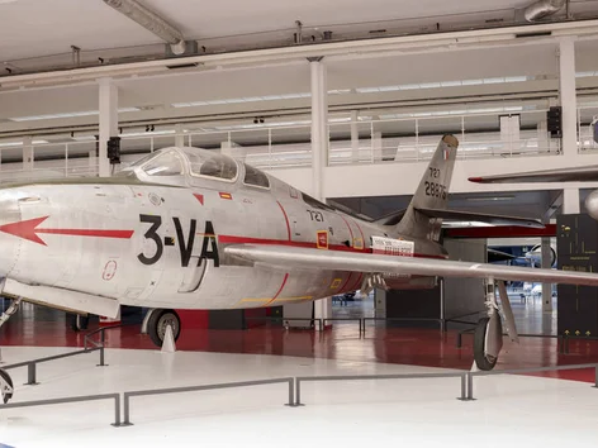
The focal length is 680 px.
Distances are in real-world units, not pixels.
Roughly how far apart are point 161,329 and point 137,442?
219 inches

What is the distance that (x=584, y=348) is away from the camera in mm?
13358

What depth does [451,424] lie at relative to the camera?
6.90m

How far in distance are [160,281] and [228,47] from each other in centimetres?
1128

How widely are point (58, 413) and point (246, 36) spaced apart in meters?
12.2

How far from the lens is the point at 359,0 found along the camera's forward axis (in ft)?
50.2

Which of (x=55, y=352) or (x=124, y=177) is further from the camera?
(x=55, y=352)

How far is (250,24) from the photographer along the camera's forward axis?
1661 cm

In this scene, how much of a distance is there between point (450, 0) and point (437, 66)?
329 centimetres

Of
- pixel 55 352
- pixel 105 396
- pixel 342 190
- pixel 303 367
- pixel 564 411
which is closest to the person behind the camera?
pixel 105 396

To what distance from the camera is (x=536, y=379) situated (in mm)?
9824

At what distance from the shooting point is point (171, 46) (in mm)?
17301

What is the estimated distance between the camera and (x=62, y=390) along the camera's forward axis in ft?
29.1

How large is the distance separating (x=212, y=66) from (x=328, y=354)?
28.9ft

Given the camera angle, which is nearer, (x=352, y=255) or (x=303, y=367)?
(x=352, y=255)

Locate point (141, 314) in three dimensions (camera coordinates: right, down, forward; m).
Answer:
(-6.01, 3.45, 25.67)

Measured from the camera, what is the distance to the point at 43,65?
63.7 ft

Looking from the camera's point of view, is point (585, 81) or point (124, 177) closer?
point (124, 177)

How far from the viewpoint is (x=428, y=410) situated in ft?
25.0

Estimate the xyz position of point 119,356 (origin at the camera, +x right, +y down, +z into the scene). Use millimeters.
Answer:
(-3363, 2483, 12626)

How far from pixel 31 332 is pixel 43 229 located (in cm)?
1235

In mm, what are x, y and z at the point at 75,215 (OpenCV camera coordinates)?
(-2396, -88, 7202)

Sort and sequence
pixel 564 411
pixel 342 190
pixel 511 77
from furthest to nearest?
pixel 511 77 → pixel 342 190 → pixel 564 411
